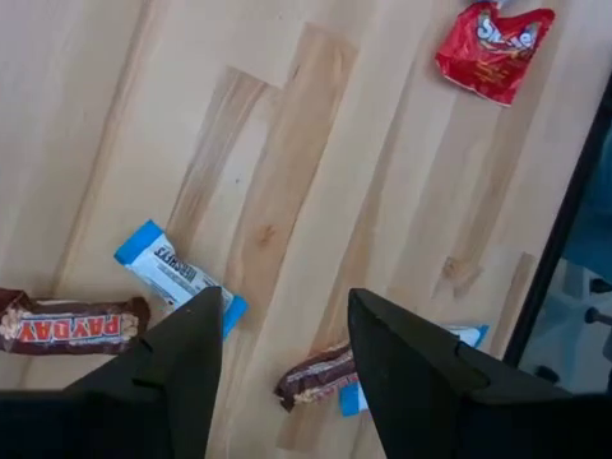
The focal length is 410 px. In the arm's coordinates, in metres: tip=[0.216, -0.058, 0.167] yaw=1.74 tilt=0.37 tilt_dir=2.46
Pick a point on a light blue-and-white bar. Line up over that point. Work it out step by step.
Light blue-and-white bar: pixel (180, 273)
Where the gripper would land: (192, 235)
Gap right in the image ≈ -0.011 m
Gap up in the image ≈ -0.021 m
Image right, in the arm's axes = (cos(yaw), sin(yaw)) = (cos(1.74), sin(1.74)) = (-0.168, 0.986)
Image up, in the arm's axes = (-sin(yaw), cos(yaw)) = (-0.986, -0.168)
Move = gap right * image right + gap up * image up = -0.011 * (-0.168, 0.986) + (-0.021) * (-0.986, -0.168) = (0.023, -0.007) m
Target = tip + move = (0.216, -0.058) + (0.023, -0.007) = (0.239, -0.065) m
Length of the move = sqrt(0.023^2 + (-0.007)^2) = 0.024 m
Lined up to begin with (within 0.02 m)? 0.024 >= 0.02, so no
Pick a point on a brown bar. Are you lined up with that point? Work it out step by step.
Brown bar: pixel (61, 320)
Where the gripper would land: (192, 235)
Gap right in the image ≈ -0.081 m
Gap up in the image ≈ -0.046 m
Image right, in the arm's axes = (cos(yaw), sin(yaw)) = (cos(1.74), sin(1.74)) = (-0.168, 0.986)
Image up, in the arm's axes = (-sin(yaw), cos(yaw)) = (-0.986, -0.168)
Move = gap right * image right + gap up * image up = -0.081 * (-0.168, 0.986) + (-0.046) * (-0.986, -0.168) = (0.059, -0.072) m
Target = tip + move = (0.216, -0.058) + (0.059, -0.072) = (0.275, -0.130) m
Length of the move = sqrt(0.059^2 + (-0.072)^2) = 0.093 m
Lined up (within 0.02 m)? 0.093 >= 0.02, so no
